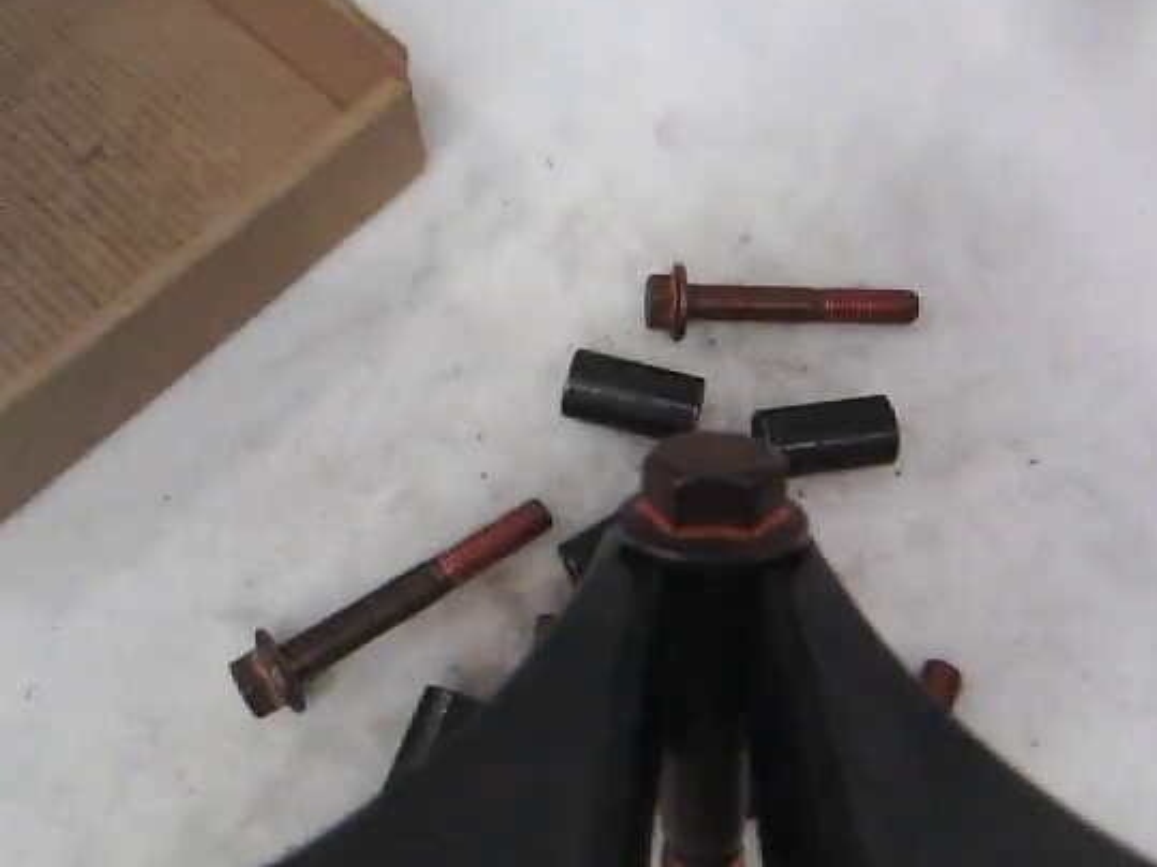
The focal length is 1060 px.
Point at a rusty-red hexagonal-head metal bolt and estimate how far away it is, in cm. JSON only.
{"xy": [713, 481], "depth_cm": 10.4}
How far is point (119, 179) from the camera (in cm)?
30.6
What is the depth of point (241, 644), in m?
0.249
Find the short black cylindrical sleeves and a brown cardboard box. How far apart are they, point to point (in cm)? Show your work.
Short black cylindrical sleeves: pixel (630, 393), depth ≈ 27.6 cm
Brown cardboard box: pixel (215, 297), depth ≈ 26.1 cm
Gap across the image ≈ 10.4 cm
Depth gap = 27.6 − 26.1 = 1.5 cm
Distance = √(gap across the image² + depth gap²) = √(10.4² + 1.5²) = 10.5 cm
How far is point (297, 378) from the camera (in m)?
0.283
